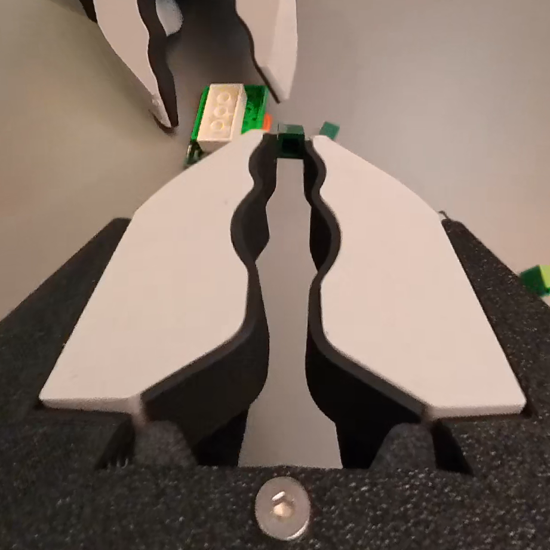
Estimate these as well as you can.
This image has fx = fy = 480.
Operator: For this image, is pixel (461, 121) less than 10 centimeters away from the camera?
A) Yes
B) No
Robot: B)
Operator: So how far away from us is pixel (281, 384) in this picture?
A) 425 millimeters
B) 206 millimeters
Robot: B)
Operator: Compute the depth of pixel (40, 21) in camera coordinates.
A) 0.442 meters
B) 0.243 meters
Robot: B)
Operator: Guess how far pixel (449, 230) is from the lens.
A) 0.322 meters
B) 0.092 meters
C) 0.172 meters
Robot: B)
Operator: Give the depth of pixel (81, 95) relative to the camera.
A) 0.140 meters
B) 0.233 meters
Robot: B)
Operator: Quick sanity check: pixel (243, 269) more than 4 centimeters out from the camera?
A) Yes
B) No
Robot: A)
